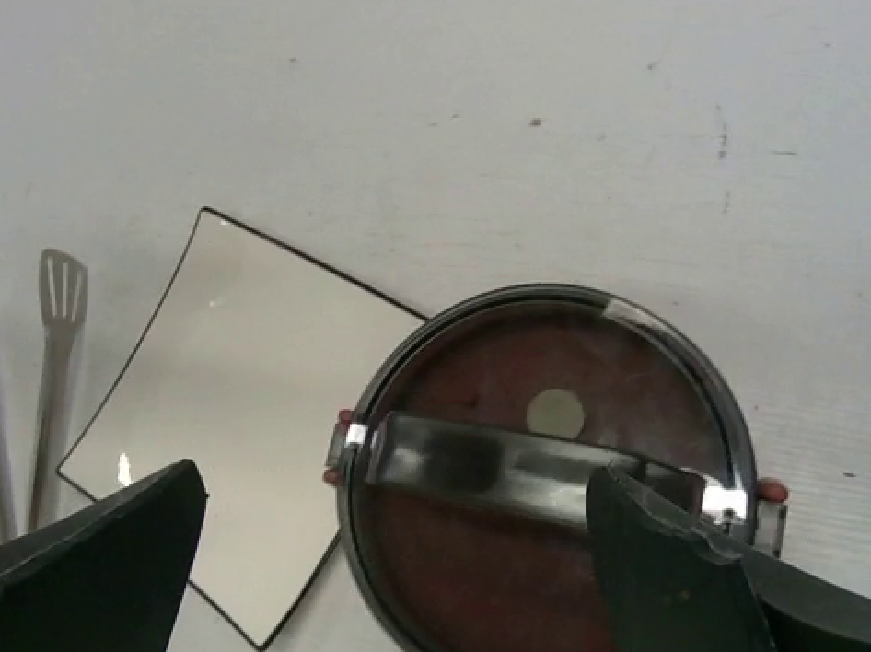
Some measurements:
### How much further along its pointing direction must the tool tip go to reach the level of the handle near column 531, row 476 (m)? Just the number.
0.04

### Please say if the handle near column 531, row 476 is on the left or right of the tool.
right

